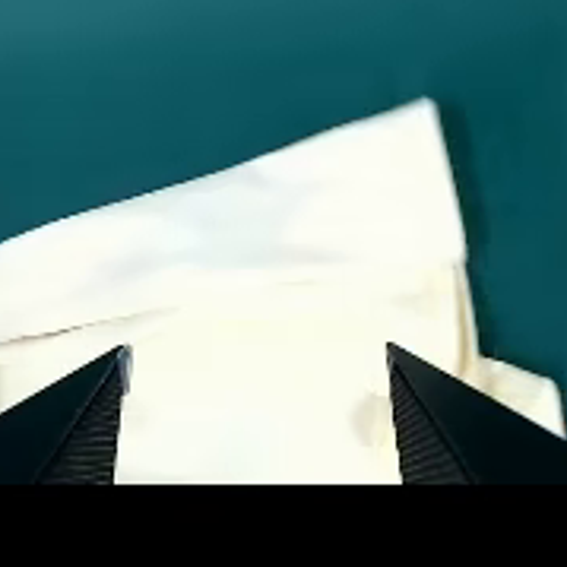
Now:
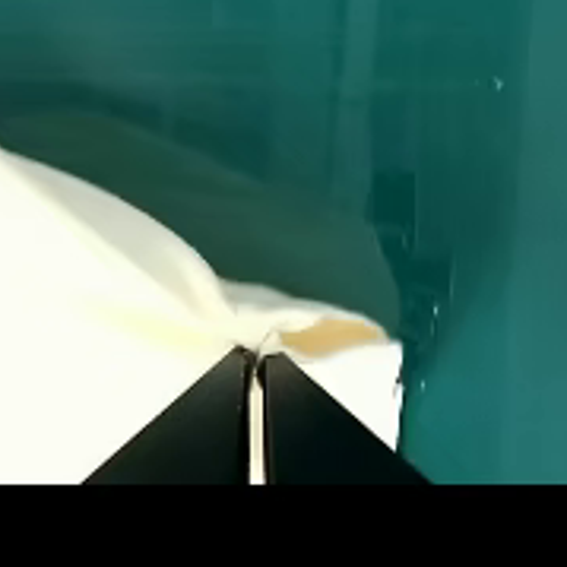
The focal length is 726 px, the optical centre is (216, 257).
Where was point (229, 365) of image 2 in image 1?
on the gripper
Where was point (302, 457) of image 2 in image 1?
on the gripper
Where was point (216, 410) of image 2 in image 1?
on the gripper
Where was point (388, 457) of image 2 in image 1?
on the gripper
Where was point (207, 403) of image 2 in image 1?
on the gripper
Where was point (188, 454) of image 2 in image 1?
on the gripper
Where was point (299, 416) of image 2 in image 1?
on the gripper
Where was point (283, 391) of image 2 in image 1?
on the gripper
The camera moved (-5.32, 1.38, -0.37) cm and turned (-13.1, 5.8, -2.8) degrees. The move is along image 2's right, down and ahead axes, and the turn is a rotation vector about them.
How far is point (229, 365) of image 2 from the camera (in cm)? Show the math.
Match in image 1: it moves with the camera, so can't triangulate
Depth by eye ≈ 15.1 cm
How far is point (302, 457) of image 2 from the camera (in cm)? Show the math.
Match in image 1: it moves with the camera, so can't triangulate
Depth by eye ≈ 11.1 cm
